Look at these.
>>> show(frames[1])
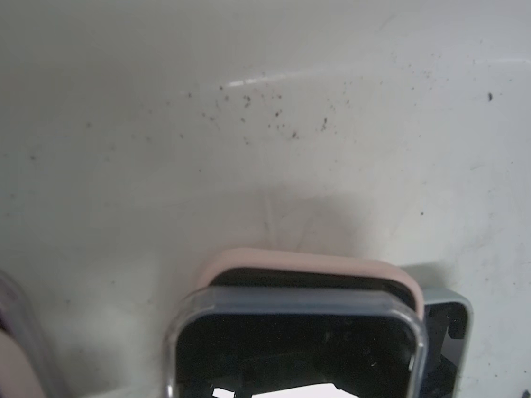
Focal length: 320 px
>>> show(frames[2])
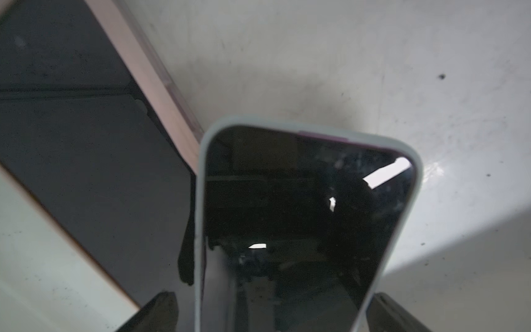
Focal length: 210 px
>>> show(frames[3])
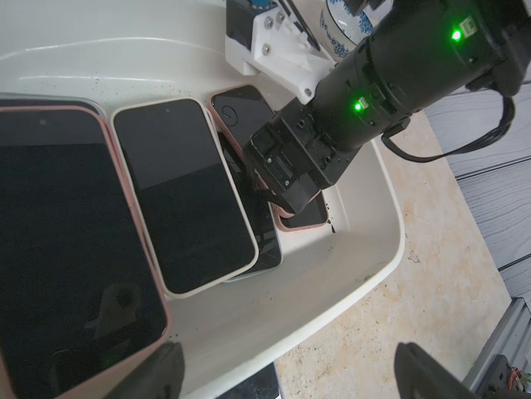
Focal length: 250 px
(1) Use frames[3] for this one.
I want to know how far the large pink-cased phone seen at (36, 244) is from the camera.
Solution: 13.3cm
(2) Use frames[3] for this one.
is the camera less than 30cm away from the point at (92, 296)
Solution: Yes
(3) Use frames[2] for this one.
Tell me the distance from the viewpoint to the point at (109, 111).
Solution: 8.6cm
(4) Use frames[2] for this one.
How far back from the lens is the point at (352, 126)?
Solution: 8.9cm
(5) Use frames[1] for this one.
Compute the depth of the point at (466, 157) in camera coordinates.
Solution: 13.0cm
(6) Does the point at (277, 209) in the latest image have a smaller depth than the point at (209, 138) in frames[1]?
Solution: No
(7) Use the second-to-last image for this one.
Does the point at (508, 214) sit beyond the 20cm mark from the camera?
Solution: No
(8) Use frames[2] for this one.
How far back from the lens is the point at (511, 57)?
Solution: 7.9cm
